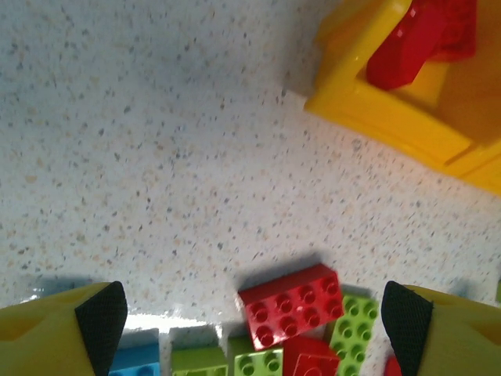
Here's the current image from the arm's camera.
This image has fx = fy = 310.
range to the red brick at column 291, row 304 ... 18.6 cm
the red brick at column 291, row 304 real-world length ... 6.3 cm
